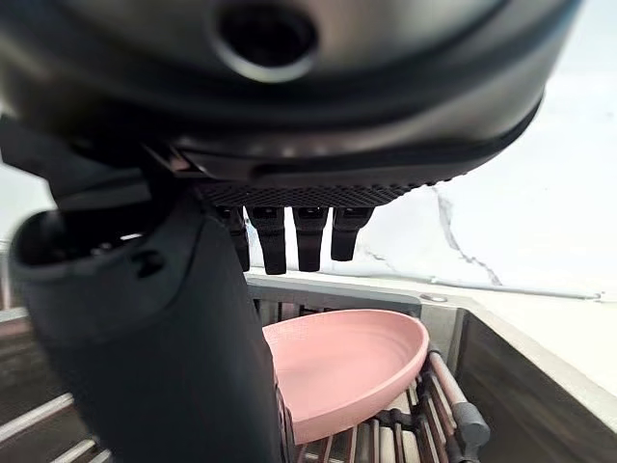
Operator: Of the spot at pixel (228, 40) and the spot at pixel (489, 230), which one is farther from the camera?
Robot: spot at pixel (489, 230)
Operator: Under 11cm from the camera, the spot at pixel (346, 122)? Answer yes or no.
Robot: Yes
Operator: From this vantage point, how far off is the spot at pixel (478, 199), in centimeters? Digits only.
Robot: 43.2
